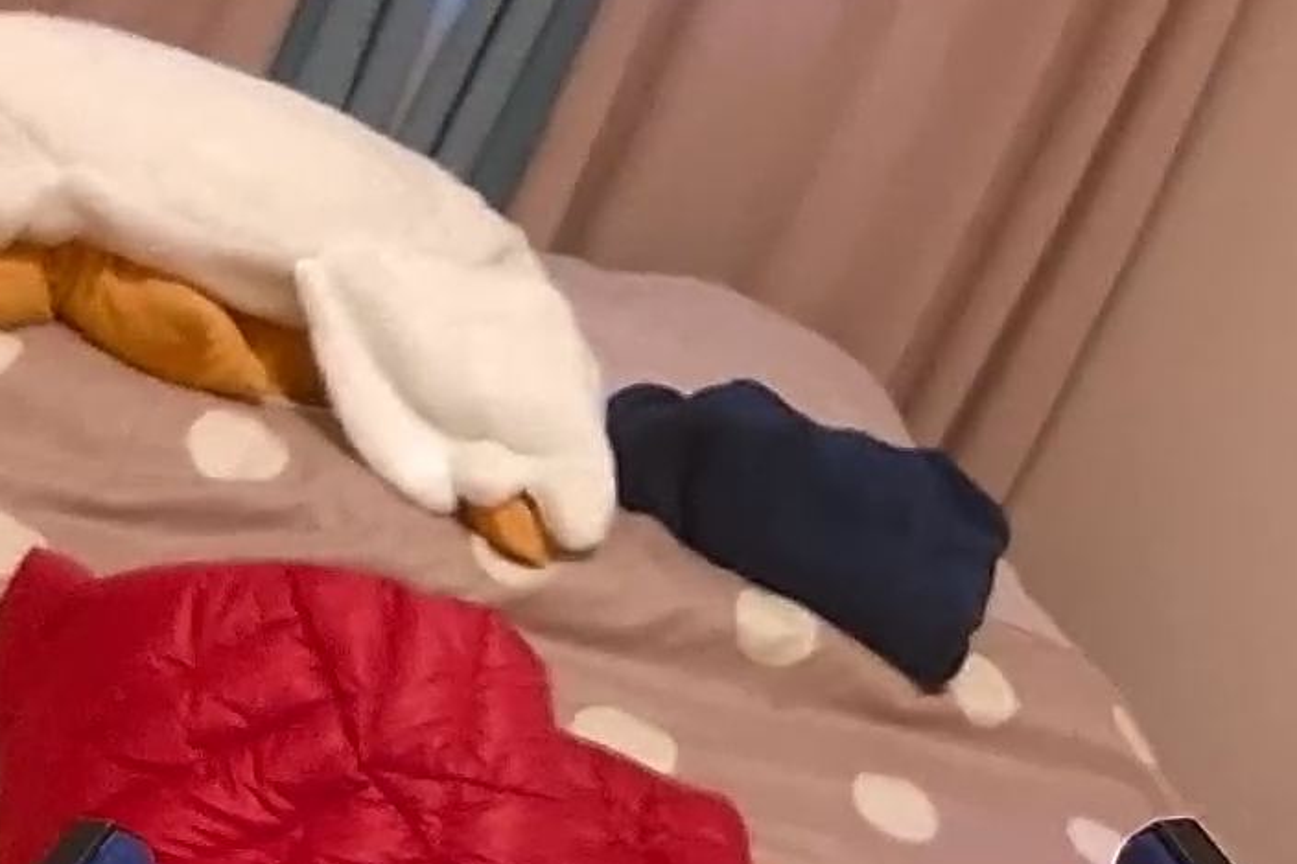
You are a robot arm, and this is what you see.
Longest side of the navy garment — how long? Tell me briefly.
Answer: I'd put the navy garment at 32.4 cm.
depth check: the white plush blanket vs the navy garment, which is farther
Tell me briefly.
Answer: That would be the navy garment.
